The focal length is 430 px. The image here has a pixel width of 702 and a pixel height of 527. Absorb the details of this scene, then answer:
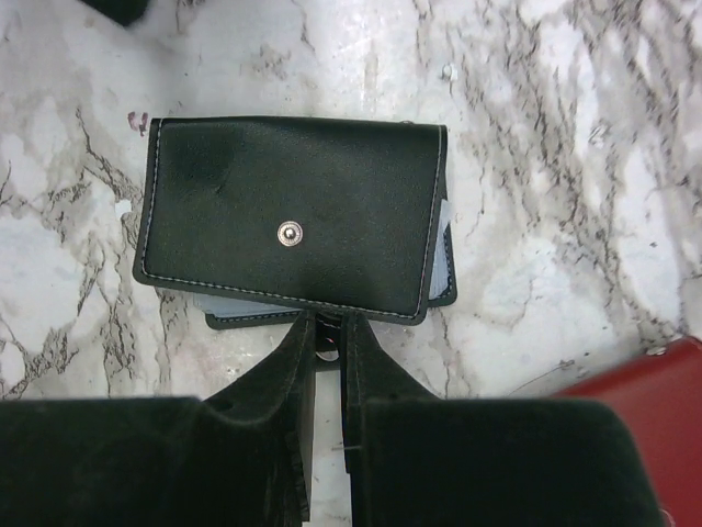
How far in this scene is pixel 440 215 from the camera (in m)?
0.156

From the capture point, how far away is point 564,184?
0.596 feet

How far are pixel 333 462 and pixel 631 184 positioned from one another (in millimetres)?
174

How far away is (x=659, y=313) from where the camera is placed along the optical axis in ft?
0.606

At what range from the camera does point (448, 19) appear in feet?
0.584

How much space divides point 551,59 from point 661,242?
0.091 m

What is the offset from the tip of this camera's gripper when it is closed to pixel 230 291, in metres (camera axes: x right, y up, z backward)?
(-0.038, 0.011, -0.002)

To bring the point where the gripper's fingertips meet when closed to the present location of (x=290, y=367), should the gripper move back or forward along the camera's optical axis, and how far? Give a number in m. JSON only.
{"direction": "back", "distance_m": 0.054}

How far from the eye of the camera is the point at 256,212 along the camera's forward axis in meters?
0.151

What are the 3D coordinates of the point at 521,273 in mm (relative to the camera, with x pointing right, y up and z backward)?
(71, -3, -182)

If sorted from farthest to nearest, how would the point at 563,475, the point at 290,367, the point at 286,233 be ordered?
the point at 286,233 > the point at 290,367 > the point at 563,475

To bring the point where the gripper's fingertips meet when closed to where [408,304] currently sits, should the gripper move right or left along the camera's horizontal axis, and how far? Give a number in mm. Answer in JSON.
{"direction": "right", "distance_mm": 25}

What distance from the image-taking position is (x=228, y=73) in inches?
6.94

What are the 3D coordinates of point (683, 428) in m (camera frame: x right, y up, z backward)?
(0.126, -0.062, -0.163)

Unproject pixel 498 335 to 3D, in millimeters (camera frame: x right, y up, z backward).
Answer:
(61, -29, -183)

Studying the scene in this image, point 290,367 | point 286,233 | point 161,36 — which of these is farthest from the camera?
point 161,36

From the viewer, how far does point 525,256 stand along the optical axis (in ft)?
0.598

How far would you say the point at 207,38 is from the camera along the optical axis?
0.576 ft

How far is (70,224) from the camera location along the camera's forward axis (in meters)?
0.177

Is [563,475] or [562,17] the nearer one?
[563,475]

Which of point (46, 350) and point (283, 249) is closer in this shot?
point (283, 249)

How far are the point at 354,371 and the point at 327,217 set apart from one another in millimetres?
72

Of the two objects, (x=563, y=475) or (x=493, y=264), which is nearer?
(x=563, y=475)

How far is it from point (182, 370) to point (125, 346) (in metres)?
0.026

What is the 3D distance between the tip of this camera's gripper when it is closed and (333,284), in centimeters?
1.3

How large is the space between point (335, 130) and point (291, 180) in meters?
0.024
